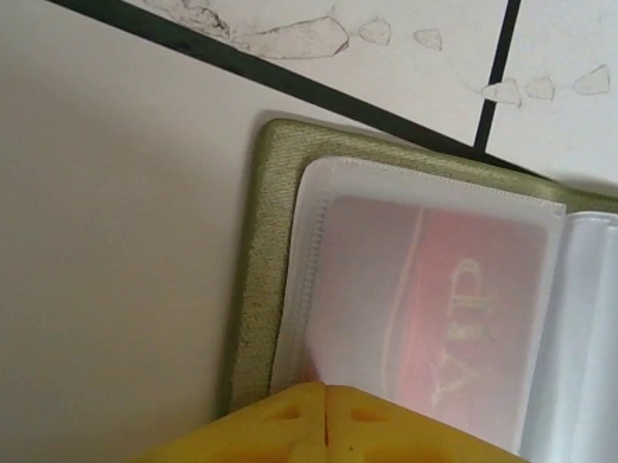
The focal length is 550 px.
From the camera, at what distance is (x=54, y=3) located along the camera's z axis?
72mm

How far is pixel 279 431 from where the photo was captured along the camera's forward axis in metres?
0.075

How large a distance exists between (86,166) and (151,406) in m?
0.039

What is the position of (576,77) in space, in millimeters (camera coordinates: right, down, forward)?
(65, -38, 132)

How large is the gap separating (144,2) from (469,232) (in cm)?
7.4

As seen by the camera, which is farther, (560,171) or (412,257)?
(560,171)

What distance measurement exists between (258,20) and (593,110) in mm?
94

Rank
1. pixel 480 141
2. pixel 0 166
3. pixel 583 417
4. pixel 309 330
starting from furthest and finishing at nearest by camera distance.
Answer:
pixel 583 417
pixel 480 141
pixel 309 330
pixel 0 166

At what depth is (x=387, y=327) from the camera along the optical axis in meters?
0.105

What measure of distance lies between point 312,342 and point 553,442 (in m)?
0.081

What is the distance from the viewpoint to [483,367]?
0.396 ft

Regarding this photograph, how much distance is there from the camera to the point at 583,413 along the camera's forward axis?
142 mm

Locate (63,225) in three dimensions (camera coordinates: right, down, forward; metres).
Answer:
(-0.034, -0.001, 0.076)

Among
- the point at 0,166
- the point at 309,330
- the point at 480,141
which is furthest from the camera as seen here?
the point at 480,141

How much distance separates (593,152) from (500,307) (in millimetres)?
52

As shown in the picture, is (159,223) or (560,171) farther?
(560,171)

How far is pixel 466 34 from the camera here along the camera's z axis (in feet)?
0.364

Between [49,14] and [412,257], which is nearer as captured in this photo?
[49,14]

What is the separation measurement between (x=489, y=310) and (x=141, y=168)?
0.078 metres

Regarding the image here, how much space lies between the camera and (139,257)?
0.083 metres

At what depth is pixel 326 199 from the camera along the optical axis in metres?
0.095

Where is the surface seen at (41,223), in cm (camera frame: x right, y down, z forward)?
(-3.7, -0.1, 7.5)

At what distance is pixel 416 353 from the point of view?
10.9cm
